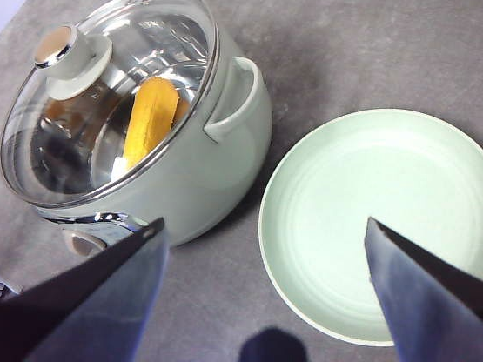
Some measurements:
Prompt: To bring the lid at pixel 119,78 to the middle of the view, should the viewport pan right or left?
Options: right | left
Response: left

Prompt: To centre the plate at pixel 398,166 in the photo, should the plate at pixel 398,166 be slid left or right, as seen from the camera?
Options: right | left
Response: left

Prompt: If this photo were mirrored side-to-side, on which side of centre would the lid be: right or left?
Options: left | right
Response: right

